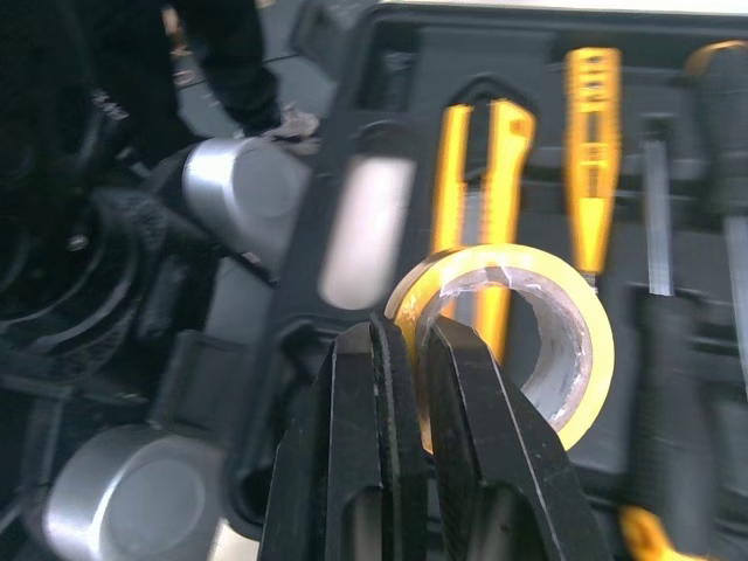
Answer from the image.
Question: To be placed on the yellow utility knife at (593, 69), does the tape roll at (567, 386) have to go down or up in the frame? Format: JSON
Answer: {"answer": "up"}

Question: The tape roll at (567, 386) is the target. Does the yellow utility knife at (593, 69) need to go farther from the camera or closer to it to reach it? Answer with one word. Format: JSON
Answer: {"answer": "closer"}

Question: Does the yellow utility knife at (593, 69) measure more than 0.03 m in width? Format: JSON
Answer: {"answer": false}

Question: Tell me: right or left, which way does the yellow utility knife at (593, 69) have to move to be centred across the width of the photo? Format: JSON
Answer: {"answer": "left"}

